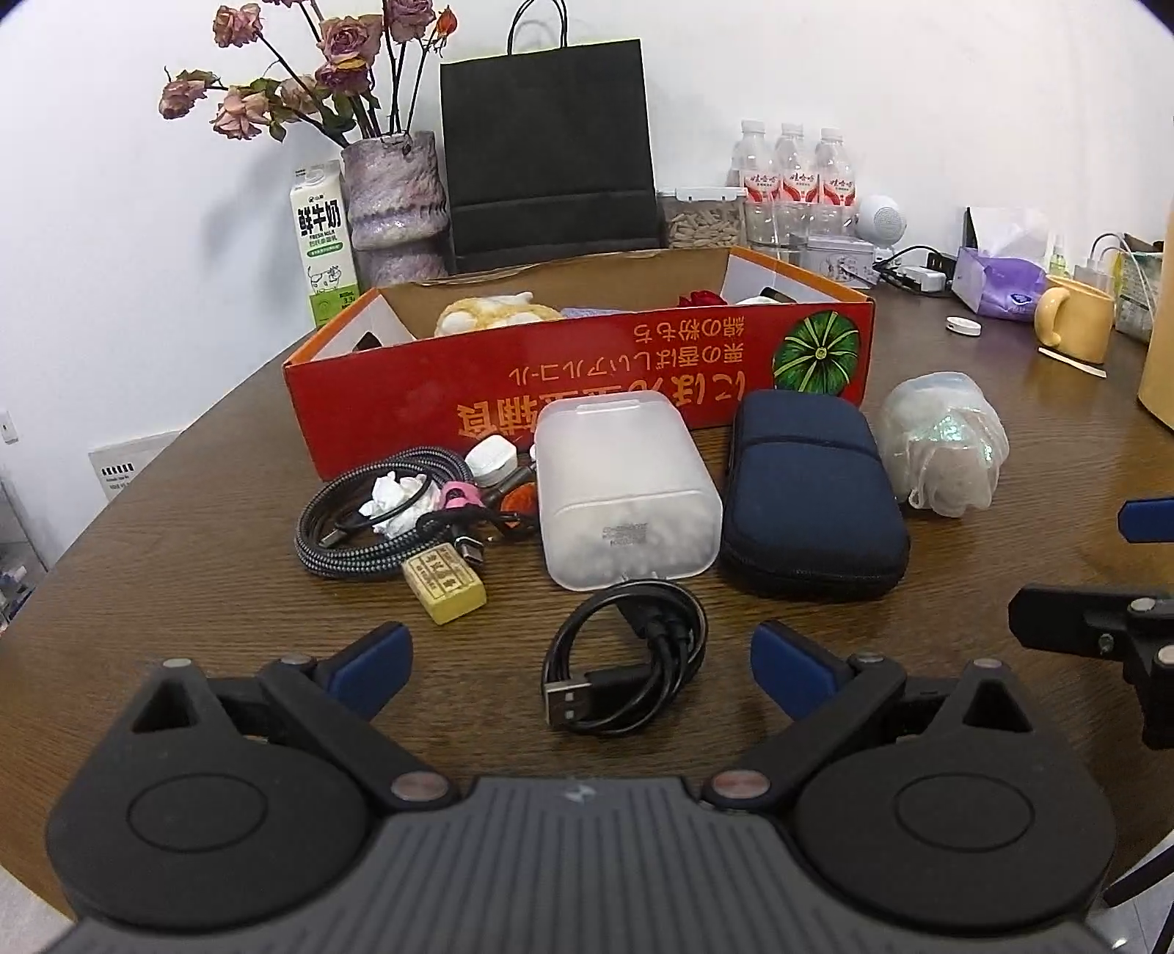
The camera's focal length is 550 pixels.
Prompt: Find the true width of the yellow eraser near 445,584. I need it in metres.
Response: 0.023 metres

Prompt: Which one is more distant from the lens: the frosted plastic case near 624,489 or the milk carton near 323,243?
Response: the milk carton

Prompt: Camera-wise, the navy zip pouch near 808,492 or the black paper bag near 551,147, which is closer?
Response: the navy zip pouch

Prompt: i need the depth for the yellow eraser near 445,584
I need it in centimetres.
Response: 19.3 centimetres

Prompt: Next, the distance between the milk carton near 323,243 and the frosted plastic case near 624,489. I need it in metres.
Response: 0.658 metres

